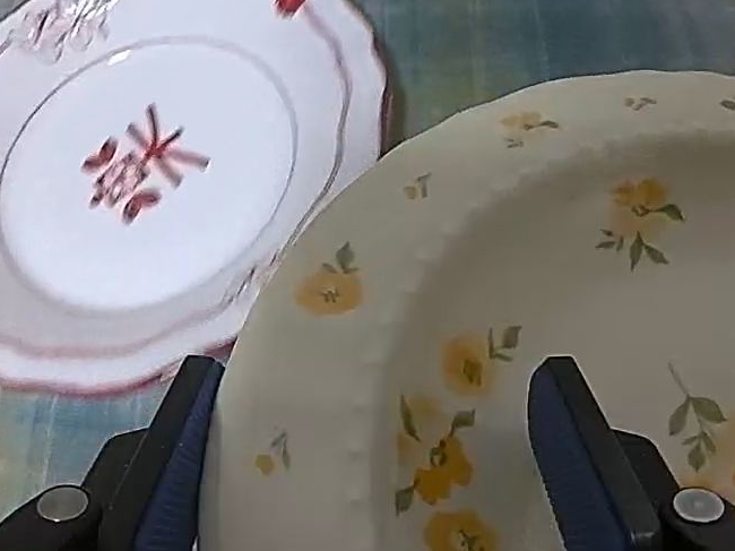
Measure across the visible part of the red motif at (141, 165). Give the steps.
Actual size ≈ 4.3 cm
Edge pixels: (90, 207), (182, 132)
Apparent size = √((182 - 90)² + (207 - 132)²) = 119 px
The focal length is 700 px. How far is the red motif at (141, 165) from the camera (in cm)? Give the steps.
Distance = focal length × actual size / apparent size = 700 × 4.3 / 119 = 25.3 cm
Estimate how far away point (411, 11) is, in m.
0.274
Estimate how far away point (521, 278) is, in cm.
14.0
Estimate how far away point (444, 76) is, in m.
0.254
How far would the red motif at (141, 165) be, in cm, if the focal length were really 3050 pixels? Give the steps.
Distance = focal length × actual size / apparent size = 3050 × 4.3 / 119 = 110.2 cm
